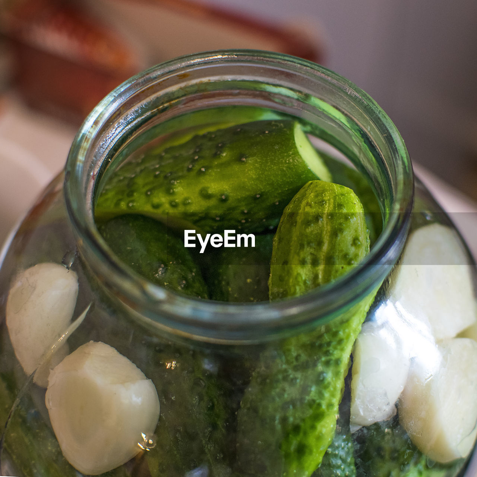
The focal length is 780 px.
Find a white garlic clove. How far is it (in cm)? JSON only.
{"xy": [39, 311], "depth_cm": 20.5}
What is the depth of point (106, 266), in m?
0.175
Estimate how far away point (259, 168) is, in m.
0.213
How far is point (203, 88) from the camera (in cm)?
22.9
